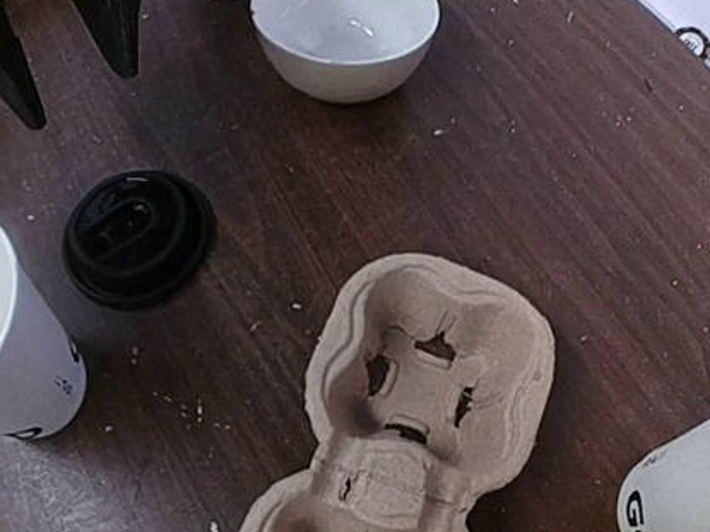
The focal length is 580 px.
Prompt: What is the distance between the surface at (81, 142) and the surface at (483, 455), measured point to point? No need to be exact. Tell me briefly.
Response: Around 313 millimeters, point to point.

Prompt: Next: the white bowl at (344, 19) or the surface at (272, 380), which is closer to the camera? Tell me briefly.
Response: the surface at (272, 380)

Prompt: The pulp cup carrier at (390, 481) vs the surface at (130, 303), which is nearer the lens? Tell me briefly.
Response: The pulp cup carrier at (390, 481), by the look of it.

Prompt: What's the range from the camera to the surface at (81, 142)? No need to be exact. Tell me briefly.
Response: I'd estimate 355 millimeters.

